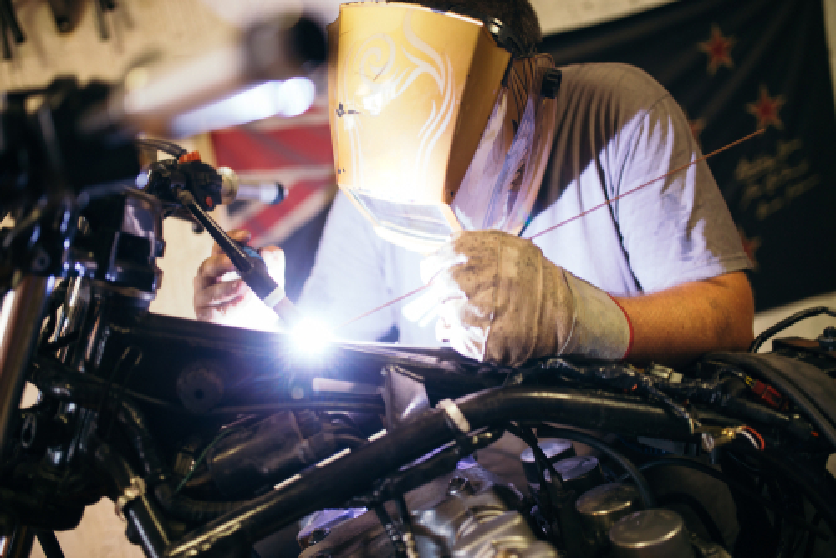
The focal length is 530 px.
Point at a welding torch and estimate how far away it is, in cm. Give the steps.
Location: (244, 263)
Opposite edges: (179, 189), (298, 323)
Size in pixels = √((298 − 179)² + (323 − 189)²) = 179 px
Physical size ≈ 18.1 cm
Distance from the camera = focal length × physical size ÷ size in pixels = 530 × 18.1 ÷ 179 = 53.6 cm
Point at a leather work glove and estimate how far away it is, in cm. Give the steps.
Location: (519, 303)
Opposite edges: (422, 268), (631, 343)
Size in pixels = √((631 − 422)² + (343 − 268)²) = 222 px
Physical size ≈ 23.6 cm
Distance from the camera = focal length × physical size ÷ size in pixels = 530 × 23.6 ÷ 222 = 56.3 cm
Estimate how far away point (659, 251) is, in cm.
81.9
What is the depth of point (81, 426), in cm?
45.7
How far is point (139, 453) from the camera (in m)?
0.455
